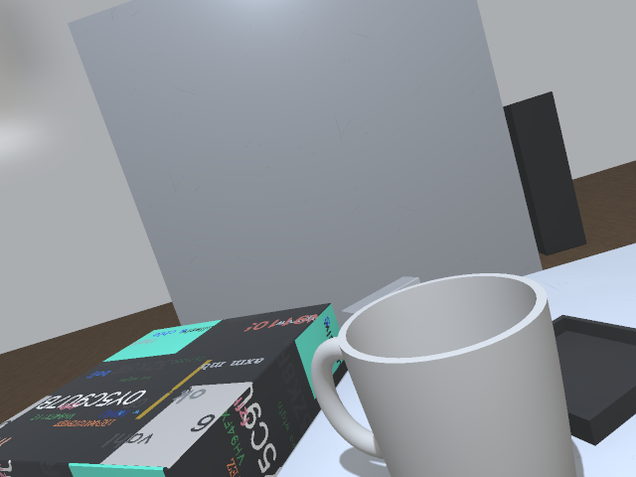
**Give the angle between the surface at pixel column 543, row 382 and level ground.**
87 degrees

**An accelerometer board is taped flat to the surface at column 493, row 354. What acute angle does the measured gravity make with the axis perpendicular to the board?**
88 degrees

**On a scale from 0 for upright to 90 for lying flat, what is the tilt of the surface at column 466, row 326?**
3 degrees

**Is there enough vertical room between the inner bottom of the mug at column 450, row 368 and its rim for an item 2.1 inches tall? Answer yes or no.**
Yes

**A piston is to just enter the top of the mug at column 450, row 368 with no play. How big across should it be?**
2.7 inches

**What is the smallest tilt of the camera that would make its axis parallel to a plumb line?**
81 degrees

